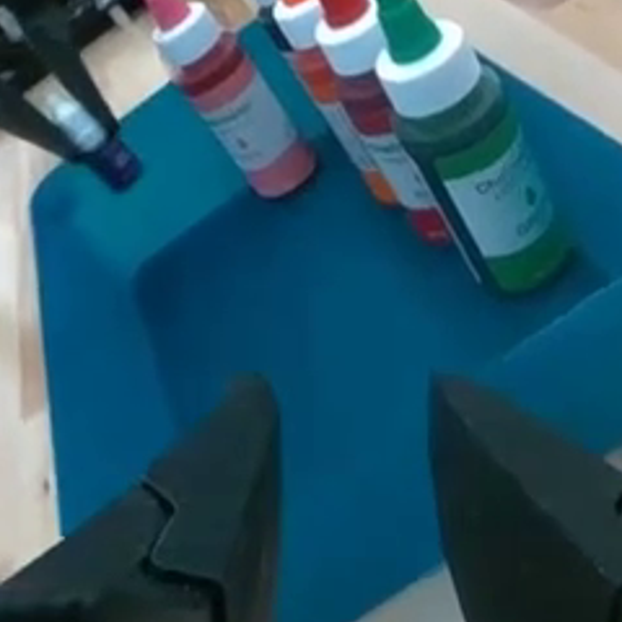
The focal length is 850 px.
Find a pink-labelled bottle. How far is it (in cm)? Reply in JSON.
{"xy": [211, 66], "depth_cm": 36.3}
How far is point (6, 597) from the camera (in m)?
0.04
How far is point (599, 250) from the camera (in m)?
0.27
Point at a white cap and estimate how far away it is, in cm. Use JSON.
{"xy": [431, 84], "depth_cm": 23.6}
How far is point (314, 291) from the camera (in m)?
0.35
